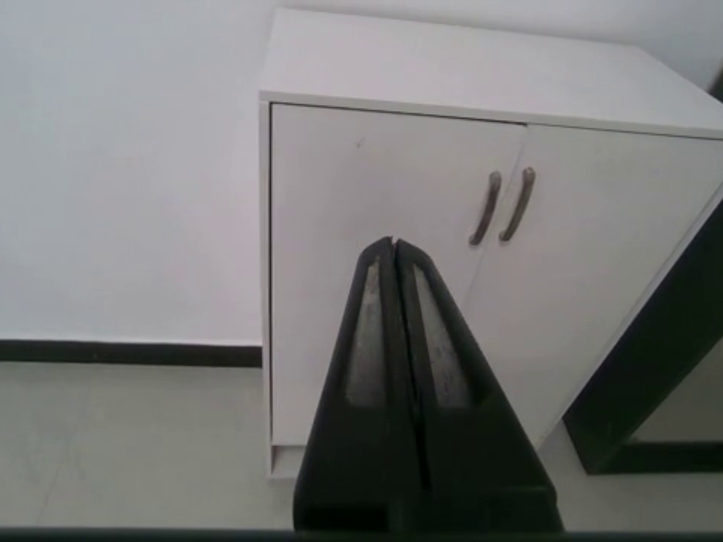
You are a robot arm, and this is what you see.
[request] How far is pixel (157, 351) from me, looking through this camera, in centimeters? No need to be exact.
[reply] 100 cm.
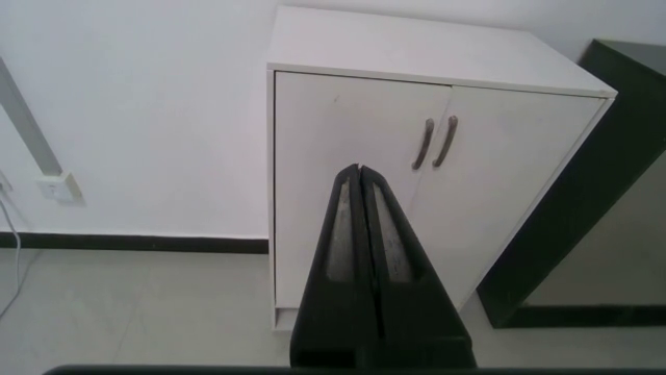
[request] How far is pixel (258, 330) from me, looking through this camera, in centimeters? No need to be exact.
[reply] 91 cm.
